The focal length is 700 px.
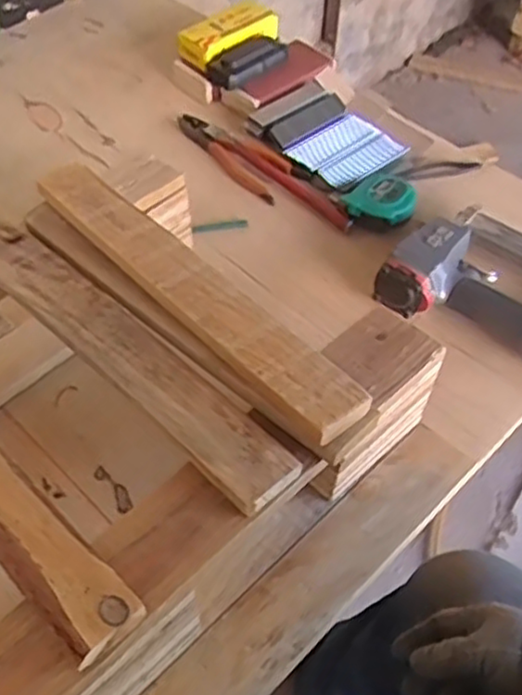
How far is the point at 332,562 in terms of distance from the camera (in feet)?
1.792

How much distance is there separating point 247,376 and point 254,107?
511 millimetres

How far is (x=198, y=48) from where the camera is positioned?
2.968ft

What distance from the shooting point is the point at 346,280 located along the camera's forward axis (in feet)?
2.480

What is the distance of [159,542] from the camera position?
44.7cm

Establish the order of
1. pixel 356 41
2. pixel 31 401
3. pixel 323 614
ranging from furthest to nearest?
pixel 356 41 > pixel 31 401 > pixel 323 614

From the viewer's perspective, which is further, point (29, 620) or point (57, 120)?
point (57, 120)

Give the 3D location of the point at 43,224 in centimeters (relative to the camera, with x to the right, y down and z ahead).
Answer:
(-18.6, -10.4, 60.8)

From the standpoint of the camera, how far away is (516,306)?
2.289 feet

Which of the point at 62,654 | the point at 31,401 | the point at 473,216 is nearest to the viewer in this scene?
the point at 62,654

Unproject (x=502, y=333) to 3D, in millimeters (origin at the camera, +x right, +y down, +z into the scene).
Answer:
(235, -12, 699)

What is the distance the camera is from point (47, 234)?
0.604 m

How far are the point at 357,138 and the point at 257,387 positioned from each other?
19.52 inches

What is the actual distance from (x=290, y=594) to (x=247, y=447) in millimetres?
138

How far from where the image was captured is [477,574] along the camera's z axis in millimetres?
675

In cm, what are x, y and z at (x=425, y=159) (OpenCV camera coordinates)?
(19.1, -21.7, 85.9)

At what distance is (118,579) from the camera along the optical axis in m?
0.409

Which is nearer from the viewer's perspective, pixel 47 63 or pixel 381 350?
pixel 381 350

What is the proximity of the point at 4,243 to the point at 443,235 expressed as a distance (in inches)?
16.43

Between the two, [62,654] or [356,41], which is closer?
[62,654]

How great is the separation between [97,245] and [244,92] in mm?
406

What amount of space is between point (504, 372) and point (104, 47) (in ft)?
2.304

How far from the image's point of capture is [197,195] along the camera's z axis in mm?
832
